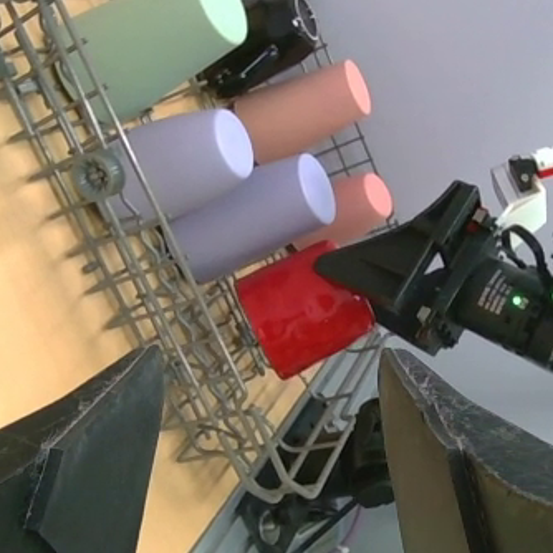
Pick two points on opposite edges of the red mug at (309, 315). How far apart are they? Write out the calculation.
True span ≈ 7.9 cm
Endpoints: (282, 260), (329, 355)
Span in the image = √((329 − 282)² + (355 − 260)²) = 106 px
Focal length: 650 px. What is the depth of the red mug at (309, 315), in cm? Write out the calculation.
Distance from the camera = focal length × true span ÷ span in the image = 650 × 7.9 ÷ 106 = 48.4 cm
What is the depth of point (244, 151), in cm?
46.9
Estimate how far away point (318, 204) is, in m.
0.511
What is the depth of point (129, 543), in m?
0.120
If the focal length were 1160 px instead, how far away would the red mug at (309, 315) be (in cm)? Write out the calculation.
Distance from the camera = focal length × true span ÷ span in the image = 1160 × 7.9 ÷ 106 = 86.5 cm
